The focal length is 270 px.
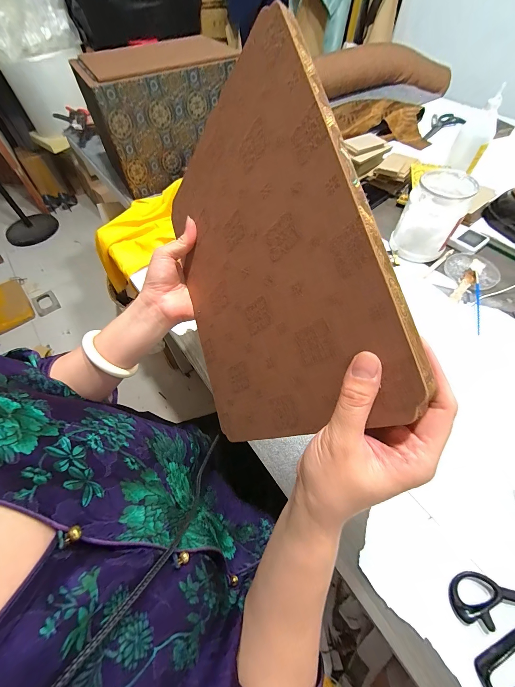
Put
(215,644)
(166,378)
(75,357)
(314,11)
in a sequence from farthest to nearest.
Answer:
1. (314,11)
2. (166,378)
3. (75,357)
4. (215,644)

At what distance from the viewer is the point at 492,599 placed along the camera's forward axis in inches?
11.63

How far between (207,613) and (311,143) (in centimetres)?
37.3

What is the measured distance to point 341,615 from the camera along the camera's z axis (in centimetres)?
82.0

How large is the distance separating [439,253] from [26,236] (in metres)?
2.387

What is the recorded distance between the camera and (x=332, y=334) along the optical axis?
7.90 inches

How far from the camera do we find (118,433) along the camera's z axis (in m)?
0.263

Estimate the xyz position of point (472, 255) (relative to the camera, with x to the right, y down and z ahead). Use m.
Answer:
(0.482, -0.192, 0.635)

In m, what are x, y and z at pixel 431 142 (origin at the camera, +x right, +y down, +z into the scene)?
(0.580, -0.665, 0.969)

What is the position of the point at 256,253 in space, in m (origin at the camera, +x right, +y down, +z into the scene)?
(-0.001, -0.083, 0.261)

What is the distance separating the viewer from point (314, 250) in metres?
0.210

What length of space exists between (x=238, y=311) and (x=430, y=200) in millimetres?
505

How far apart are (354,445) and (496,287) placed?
627mm

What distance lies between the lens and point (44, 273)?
1.697 metres

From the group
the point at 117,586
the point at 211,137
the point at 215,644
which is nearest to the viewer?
the point at 117,586

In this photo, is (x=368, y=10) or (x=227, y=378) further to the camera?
(x=368, y=10)

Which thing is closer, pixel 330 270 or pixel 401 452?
pixel 401 452

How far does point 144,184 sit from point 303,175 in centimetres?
70.5

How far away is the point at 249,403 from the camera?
11.25 inches

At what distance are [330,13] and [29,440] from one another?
2446mm

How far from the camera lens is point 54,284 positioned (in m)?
1.679

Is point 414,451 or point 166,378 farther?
point 166,378

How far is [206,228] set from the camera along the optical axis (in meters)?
0.327
